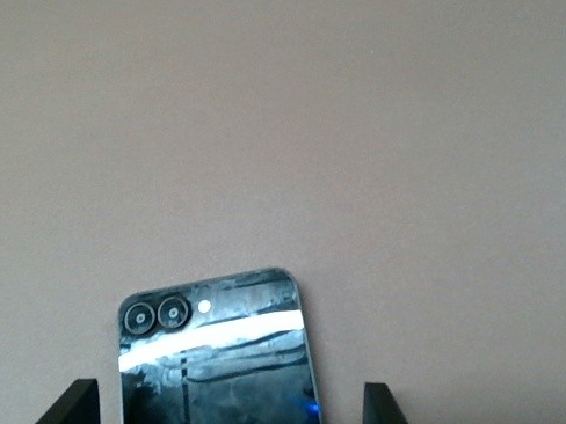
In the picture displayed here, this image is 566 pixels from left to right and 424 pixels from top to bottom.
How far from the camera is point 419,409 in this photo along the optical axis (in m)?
0.165

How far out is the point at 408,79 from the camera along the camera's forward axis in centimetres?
21.7

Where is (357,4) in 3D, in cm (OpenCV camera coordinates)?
(3.9, -10.8, 23.8)

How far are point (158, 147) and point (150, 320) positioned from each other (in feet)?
0.289

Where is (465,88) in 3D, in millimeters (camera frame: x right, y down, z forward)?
(84, -57, 212)

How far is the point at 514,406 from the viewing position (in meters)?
0.162

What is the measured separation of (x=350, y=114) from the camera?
0.214m

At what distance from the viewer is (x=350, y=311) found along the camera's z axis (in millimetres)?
180

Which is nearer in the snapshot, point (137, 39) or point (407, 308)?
point (407, 308)

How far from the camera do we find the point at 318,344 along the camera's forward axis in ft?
0.580

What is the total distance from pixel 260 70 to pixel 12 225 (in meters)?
0.144

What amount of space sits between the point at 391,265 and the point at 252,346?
0.216 feet

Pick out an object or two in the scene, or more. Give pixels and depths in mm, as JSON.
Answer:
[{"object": "small square black folded phone", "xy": [220, 414], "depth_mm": 157}]

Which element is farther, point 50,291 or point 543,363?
point 50,291

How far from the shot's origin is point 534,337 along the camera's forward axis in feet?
0.559

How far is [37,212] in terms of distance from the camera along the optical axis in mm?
212

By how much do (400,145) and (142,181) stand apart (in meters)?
0.121
